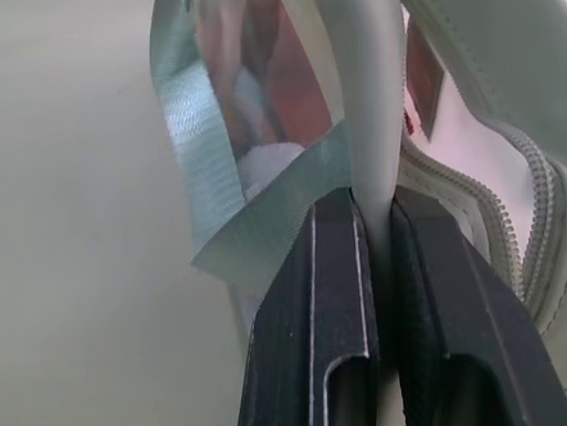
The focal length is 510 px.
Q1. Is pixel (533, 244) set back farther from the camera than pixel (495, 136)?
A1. No

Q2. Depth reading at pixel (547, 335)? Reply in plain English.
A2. The range from the camera to pixel (547, 335) is 9.0 cm.

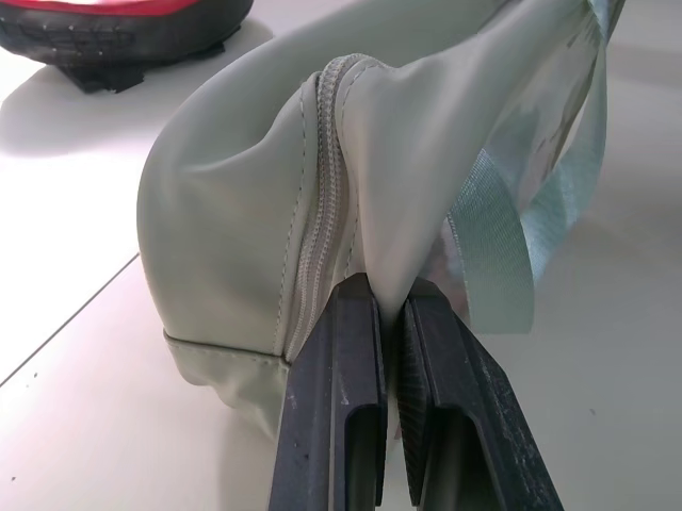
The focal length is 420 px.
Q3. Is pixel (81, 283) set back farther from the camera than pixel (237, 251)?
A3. Yes

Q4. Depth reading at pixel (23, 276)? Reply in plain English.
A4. The range from the camera to pixel (23, 276) is 25.8 cm.

